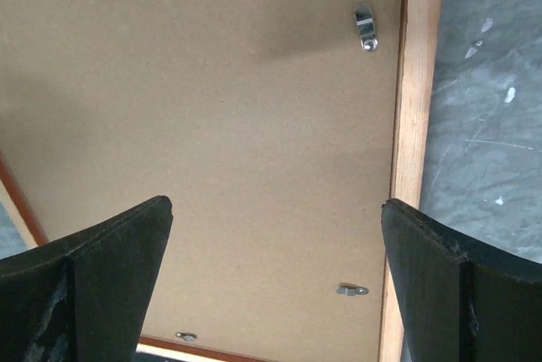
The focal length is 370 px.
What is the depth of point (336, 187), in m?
0.242
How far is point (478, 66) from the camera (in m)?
0.185
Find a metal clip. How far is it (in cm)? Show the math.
Location: (363, 11)
Endpoints: (361, 3), (371, 51)
Size in pixels = √((371 − 361)² + (51 − 3)²) = 49 px
Actual size ≈ 2.4 cm
Depth = focal length × actual size / size in pixels = 370 × 2.4 / 49 = 18.1 cm
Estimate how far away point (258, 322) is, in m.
0.334
